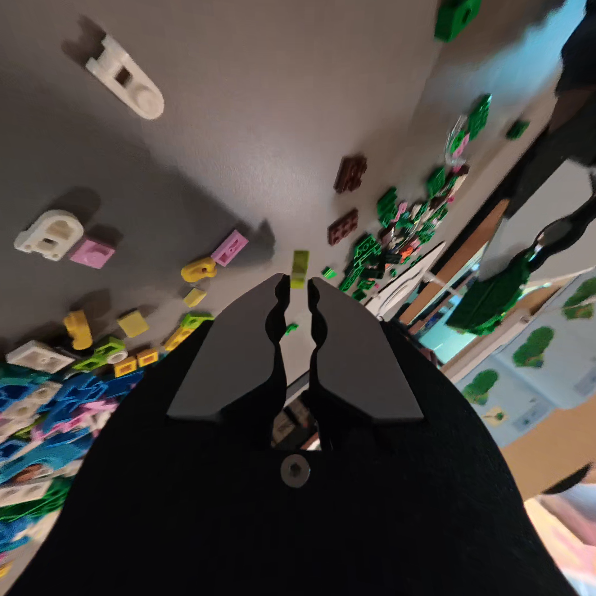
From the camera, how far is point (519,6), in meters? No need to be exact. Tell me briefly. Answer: The camera is separated from point (519,6) by 0.13 meters.
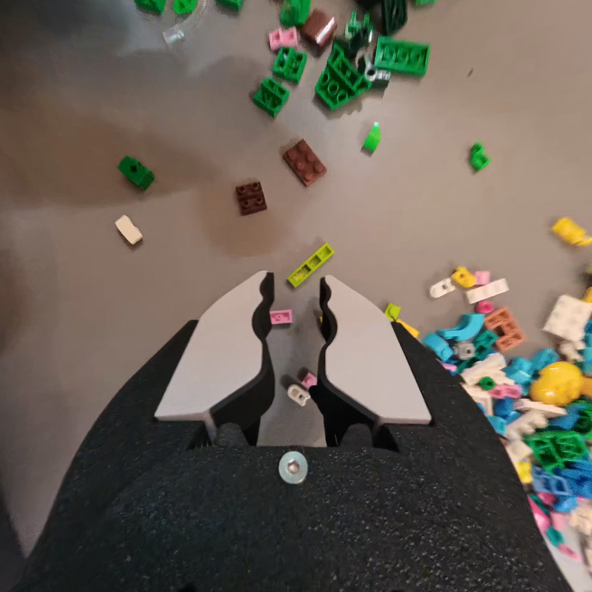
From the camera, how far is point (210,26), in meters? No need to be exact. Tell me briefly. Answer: The camera is separated from point (210,26) by 0.15 meters.
